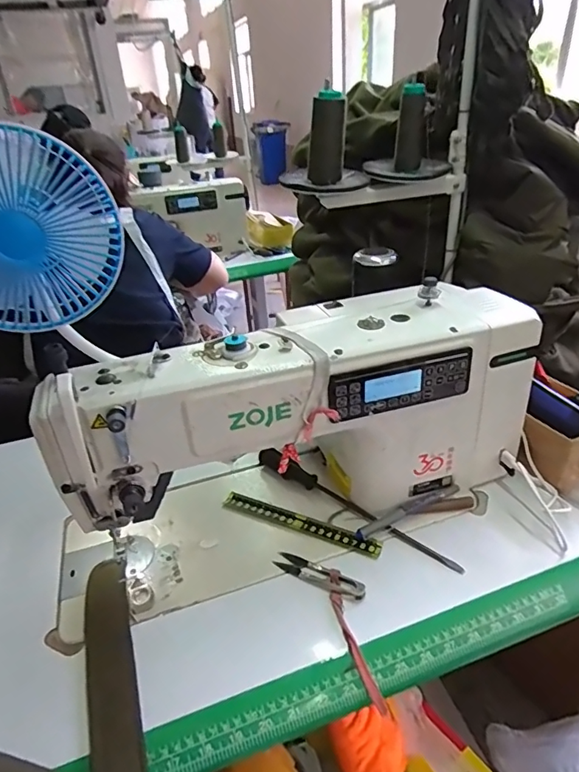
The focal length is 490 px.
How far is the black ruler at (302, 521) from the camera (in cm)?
57.1
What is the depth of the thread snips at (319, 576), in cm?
50.1
